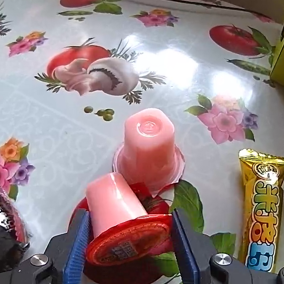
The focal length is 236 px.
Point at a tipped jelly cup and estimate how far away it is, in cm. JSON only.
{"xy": [120, 219], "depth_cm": 10.6}
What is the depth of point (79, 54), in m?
0.228
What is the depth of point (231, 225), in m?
0.134
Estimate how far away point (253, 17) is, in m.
0.273
